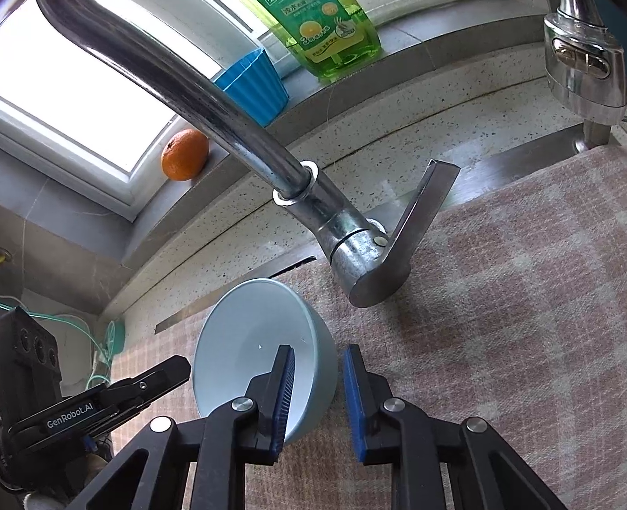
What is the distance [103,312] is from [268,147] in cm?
76.2

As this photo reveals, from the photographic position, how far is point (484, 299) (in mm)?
140

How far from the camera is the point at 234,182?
34.0cm

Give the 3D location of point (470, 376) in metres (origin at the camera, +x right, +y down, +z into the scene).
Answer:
(0.092, 0.069, 0.127)

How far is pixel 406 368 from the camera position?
15.1cm

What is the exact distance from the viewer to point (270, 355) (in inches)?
6.88

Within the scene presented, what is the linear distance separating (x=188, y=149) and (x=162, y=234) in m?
0.164

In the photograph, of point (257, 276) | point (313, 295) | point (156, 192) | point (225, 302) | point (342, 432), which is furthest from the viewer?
point (156, 192)

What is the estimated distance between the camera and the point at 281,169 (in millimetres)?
149

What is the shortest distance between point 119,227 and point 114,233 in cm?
2.1

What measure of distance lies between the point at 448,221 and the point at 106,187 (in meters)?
0.585

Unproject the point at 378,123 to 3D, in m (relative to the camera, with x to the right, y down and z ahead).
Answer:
(0.071, -0.149, 0.275)

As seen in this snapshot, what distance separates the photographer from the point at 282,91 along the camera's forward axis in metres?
0.266

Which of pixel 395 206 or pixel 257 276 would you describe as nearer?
pixel 395 206

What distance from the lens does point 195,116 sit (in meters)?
0.110

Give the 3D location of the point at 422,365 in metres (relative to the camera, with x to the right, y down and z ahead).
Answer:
(0.067, 0.066, 0.147)

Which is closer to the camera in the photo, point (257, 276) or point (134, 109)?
point (257, 276)

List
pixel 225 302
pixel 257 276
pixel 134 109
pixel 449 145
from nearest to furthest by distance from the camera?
1. pixel 225 302
2. pixel 449 145
3. pixel 257 276
4. pixel 134 109

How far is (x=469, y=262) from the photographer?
0.157m

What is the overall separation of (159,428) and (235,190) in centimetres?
31.6

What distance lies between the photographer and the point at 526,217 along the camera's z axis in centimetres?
14.2

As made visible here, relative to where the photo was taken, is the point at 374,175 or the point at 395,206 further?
the point at 374,175

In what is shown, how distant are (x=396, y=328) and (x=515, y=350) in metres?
0.080
